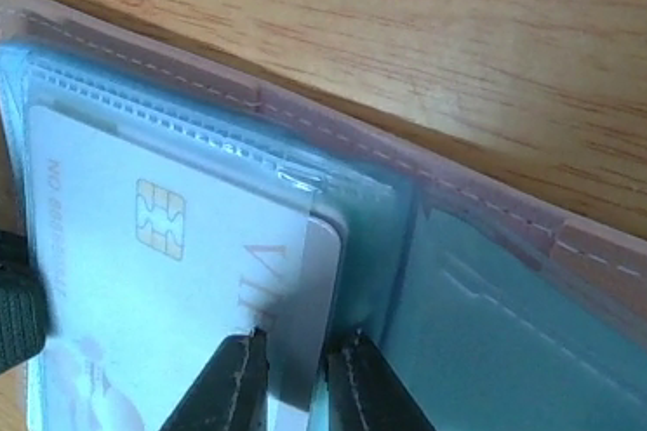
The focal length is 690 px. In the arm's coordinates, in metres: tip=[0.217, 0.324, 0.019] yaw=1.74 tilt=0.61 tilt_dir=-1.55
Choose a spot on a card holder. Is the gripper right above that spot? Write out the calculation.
Card holder: at (642, 398)
Spot straight below the gripper: (296, 371)
Error right in the picture ≈ 0.041 m
Error up in the picture ≈ 0.009 m, ignoring height (the point only appears below the landing spot because of the viewpoint)
Picture right, in the arm's axes = (cos(yaw), sin(yaw)) = (cos(1.74), sin(1.74)) = (-0.168, 0.986)
Picture up, in the arm's axes = (-sin(yaw), cos(yaw)) = (-0.986, -0.168)
Move = error right × picture right + error up × picture up = 0.041 × (-0.168, 0.986) + 0.009 × (-0.986, -0.168) = (-0.016, 0.039) m
New position = tip + move = (0.217, 0.324) + (-0.016, 0.039) = (0.201, 0.363) m
Length of the move = √((-0.016)² + 0.039²) = 0.042 m
Lined up (within 0.02 m)? 0.042 ≥ 0.02, so no
